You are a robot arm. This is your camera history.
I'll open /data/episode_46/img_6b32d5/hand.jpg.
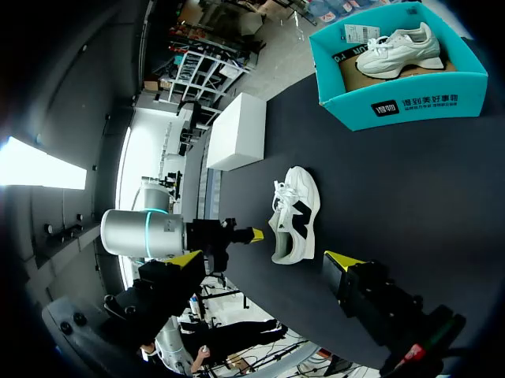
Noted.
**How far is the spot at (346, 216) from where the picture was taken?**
1.3 feet

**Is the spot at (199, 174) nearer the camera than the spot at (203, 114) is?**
yes

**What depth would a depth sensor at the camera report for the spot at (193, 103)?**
10.4 feet

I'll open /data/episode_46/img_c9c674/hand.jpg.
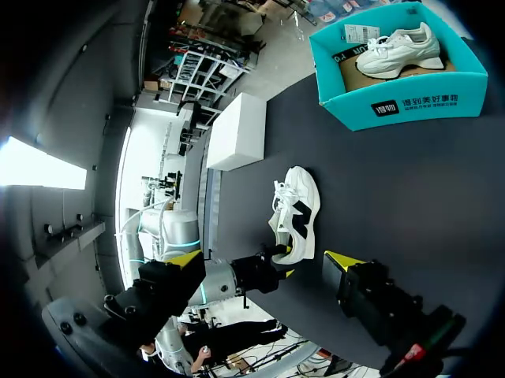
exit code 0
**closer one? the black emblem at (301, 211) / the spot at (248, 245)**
the black emblem at (301, 211)

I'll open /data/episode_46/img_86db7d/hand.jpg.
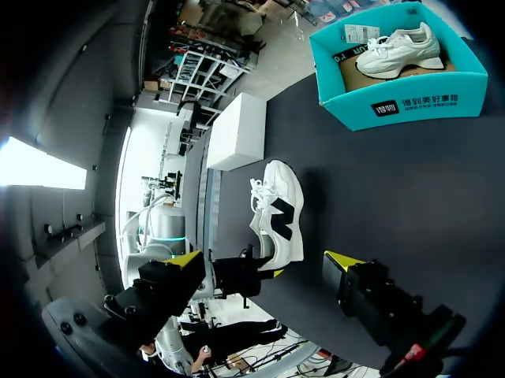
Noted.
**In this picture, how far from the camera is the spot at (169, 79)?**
8.9 feet

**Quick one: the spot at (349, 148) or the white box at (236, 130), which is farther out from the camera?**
the white box at (236, 130)

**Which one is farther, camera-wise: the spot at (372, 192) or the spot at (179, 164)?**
the spot at (179, 164)

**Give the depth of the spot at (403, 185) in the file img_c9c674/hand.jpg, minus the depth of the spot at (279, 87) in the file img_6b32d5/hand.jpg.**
-5.4 feet

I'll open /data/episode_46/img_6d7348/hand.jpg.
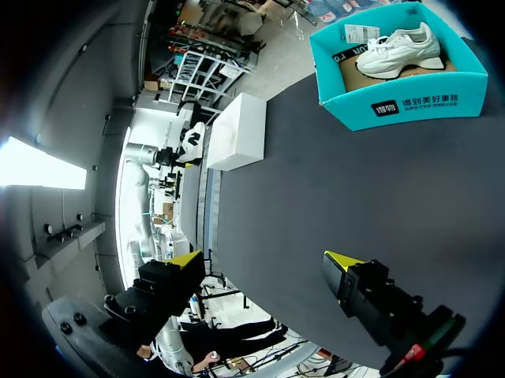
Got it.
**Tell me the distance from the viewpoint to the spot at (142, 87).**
10.8 feet

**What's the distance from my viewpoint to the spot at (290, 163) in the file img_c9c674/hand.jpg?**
1.9 feet

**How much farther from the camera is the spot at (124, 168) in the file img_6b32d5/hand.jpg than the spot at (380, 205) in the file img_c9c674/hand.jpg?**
10.1 feet

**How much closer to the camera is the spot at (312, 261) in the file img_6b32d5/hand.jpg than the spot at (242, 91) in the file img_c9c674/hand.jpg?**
7.9 feet

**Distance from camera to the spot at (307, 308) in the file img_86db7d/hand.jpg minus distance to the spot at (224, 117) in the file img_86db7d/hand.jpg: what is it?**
-1.1 feet

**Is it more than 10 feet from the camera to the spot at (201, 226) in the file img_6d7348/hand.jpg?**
no

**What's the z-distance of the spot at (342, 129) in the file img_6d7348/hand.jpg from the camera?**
1.4 feet

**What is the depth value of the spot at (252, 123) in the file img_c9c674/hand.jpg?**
2.2 feet

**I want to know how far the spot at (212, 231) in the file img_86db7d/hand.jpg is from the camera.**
3.9 feet

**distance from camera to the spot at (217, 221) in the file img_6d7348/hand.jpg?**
3.6 feet

